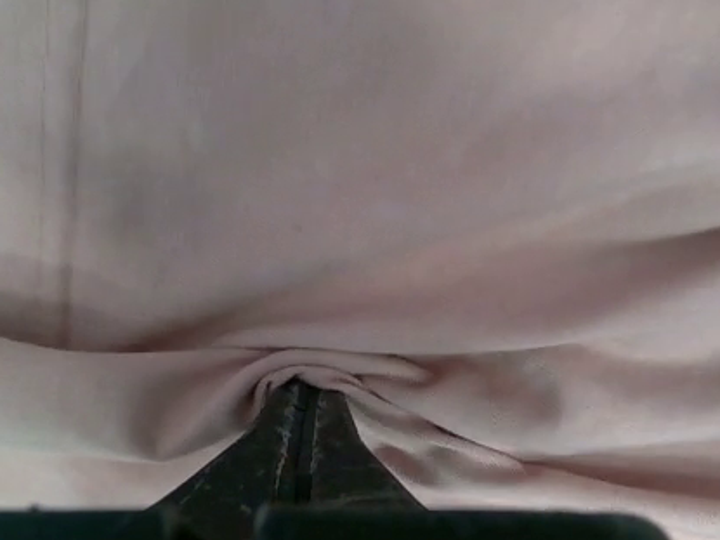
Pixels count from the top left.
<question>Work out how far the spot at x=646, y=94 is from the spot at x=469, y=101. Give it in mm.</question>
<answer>It's about 28 millimeters.</answer>
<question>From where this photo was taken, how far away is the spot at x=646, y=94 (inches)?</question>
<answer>It's roughly 4.4 inches from the lens.</answer>
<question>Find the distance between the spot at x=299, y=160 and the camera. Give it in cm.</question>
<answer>I'd say 12.6 centimeters.</answer>
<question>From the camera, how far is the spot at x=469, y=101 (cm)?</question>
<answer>The camera is 11.8 centimeters from the spot at x=469, y=101.</answer>
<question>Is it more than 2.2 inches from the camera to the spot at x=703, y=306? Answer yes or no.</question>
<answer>yes</answer>
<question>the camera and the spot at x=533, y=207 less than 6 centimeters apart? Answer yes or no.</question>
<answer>no</answer>
